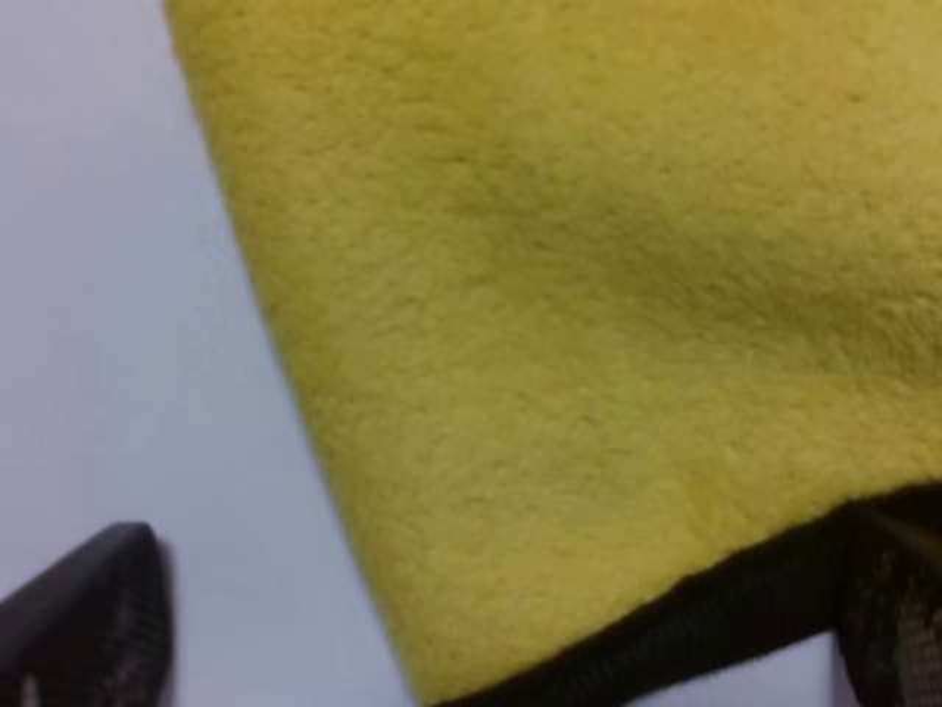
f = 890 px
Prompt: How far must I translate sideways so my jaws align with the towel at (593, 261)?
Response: Right 1.3 centimeters.

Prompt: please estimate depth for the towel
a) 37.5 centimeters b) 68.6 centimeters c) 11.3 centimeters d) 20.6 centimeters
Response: c) 11.3 centimeters

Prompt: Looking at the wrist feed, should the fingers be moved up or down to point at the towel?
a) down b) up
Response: b) up

